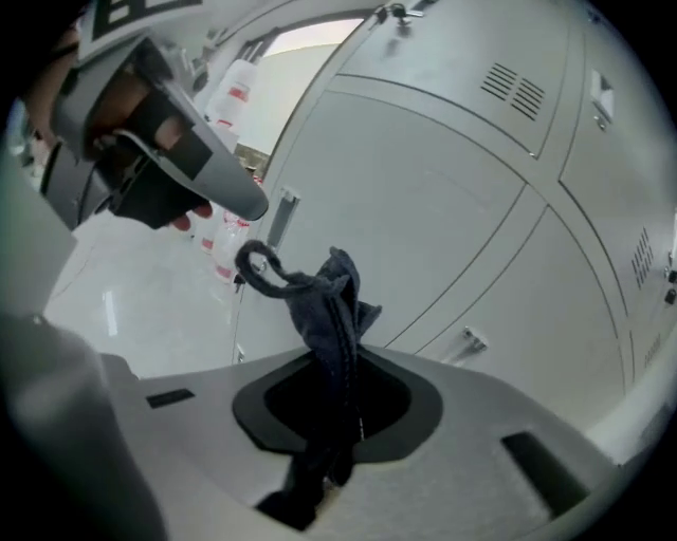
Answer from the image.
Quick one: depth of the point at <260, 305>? Approximately 28.7 cm
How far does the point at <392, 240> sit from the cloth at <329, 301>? Approximately 9.8 cm
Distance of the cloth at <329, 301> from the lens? Approximately 9.2 cm
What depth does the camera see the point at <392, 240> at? Approximately 15.5 cm
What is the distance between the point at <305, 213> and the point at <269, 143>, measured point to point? Approximately 154.4 cm
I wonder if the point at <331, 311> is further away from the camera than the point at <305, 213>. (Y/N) N
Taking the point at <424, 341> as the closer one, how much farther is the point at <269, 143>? Approximately 101.4 cm
